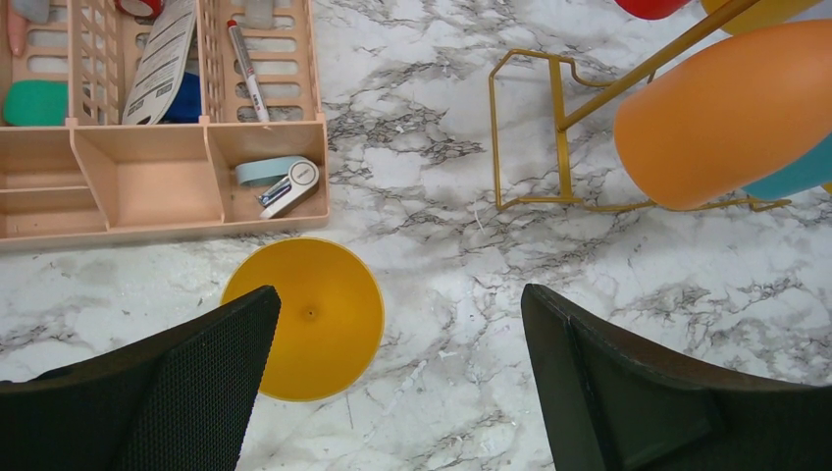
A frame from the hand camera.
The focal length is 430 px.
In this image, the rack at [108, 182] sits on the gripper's left.
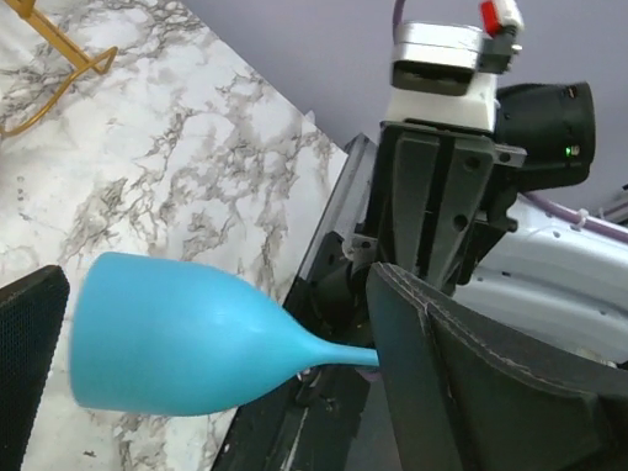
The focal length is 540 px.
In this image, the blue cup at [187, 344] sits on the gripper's left.
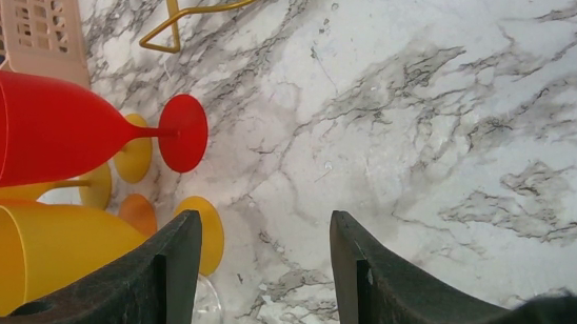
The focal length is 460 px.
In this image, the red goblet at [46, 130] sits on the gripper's left.
